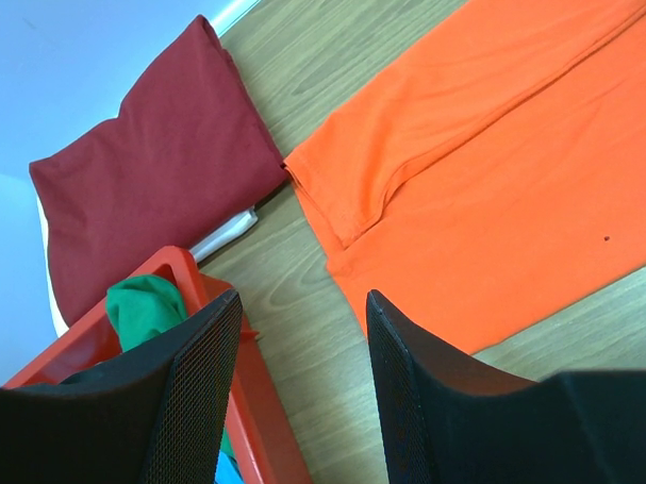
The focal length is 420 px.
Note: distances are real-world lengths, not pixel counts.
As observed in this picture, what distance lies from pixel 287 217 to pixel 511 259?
7.10 inches

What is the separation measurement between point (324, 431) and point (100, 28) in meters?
0.46

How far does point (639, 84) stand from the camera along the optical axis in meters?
0.26

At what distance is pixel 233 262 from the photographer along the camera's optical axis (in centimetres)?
37.7

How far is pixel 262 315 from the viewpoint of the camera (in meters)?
0.35

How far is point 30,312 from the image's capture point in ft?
1.61

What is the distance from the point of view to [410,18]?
0.35 m

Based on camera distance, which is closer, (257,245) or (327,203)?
(327,203)

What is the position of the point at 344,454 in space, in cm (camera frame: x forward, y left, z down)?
(28.8, -1.5, 14.9)

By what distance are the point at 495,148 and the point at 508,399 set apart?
27.8 cm

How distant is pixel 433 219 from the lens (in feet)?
0.97

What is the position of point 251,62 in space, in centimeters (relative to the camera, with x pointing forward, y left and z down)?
(43.2, 7.4, -18.6)

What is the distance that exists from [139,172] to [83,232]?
0.09 m

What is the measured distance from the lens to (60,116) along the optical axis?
1.691ft

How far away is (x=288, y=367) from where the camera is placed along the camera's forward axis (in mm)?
325

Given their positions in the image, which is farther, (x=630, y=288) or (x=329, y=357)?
(x=329, y=357)

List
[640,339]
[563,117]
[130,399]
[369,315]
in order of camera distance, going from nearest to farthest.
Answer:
[130,399] → [369,315] → [640,339] → [563,117]

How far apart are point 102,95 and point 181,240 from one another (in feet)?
0.94

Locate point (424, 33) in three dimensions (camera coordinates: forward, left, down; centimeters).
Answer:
(34.1, -8.2, -17.0)

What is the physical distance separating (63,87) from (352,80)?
0.36 meters

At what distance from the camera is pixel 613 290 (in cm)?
23.7

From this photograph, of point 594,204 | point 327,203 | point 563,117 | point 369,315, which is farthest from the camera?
point 327,203

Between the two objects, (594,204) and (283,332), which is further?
(283,332)
